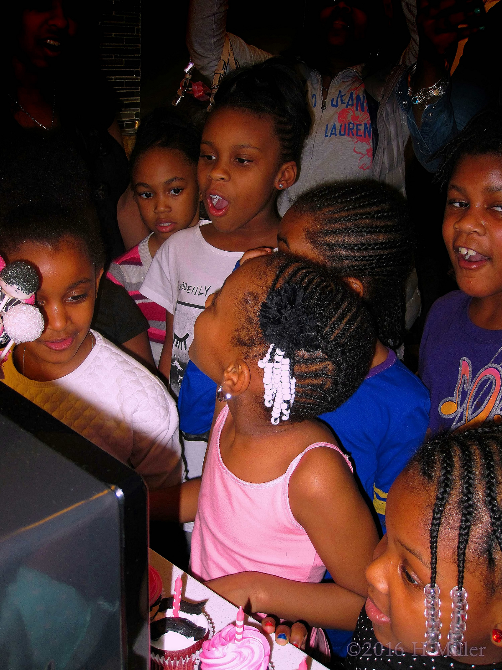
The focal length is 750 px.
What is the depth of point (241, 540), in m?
0.836
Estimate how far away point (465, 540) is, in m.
0.618
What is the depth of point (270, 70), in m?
1.201
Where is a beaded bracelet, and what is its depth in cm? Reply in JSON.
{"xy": [427, 91], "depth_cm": 126.4}
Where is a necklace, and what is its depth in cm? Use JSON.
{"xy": [30, 115], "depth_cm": 133.0}
